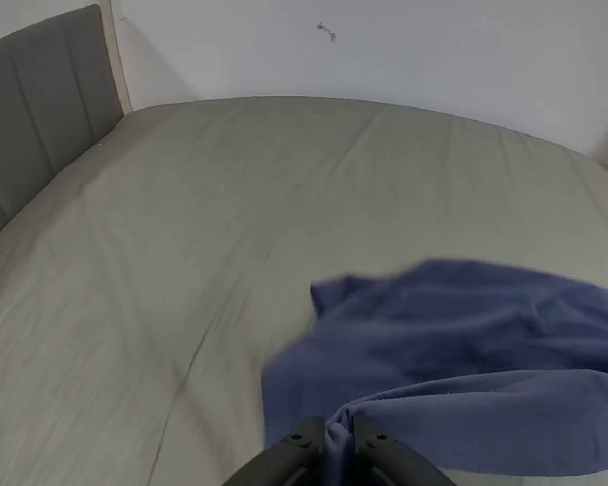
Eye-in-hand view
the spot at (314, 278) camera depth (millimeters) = 284
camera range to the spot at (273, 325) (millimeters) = 248
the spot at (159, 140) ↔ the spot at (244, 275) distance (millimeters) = 436
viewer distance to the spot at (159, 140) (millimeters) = 566
